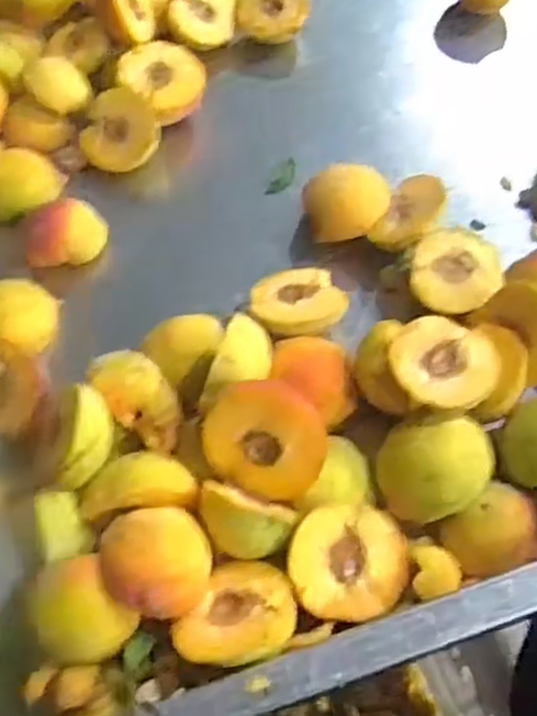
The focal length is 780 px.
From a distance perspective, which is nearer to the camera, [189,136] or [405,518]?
[405,518]

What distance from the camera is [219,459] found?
1.416 ft

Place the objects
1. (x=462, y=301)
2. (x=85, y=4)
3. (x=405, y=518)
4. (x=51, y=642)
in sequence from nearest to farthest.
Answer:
(x=51, y=642)
(x=405, y=518)
(x=462, y=301)
(x=85, y=4)

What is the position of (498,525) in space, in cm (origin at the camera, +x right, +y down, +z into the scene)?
(12.5, 9.1, 43.5)

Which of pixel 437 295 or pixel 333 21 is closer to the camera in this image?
pixel 437 295

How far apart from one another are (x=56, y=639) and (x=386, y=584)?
0.170 m

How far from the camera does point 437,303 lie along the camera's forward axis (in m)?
0.500

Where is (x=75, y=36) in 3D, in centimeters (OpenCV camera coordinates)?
(-16.0, -26.6, 62.9)

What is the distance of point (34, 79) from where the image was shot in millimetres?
609

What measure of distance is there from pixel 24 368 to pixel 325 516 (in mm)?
206

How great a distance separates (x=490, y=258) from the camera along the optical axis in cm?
52.6

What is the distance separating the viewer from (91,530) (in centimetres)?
41.1

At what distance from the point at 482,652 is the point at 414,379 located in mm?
250

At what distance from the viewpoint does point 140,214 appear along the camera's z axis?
62.6 centimetres

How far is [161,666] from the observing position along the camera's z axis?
0.398 metres

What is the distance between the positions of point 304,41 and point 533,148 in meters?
0.223

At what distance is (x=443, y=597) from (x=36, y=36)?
1.729 ft

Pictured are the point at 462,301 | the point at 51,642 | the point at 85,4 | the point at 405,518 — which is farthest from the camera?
the point at 85,4

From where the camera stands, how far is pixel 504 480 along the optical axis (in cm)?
44.8

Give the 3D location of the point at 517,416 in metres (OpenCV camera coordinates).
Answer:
(0.140, 0.033, 0.446)

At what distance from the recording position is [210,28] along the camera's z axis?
0.663 m

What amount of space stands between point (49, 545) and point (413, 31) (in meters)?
0.509

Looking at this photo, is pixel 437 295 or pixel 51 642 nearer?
pixel 51 642
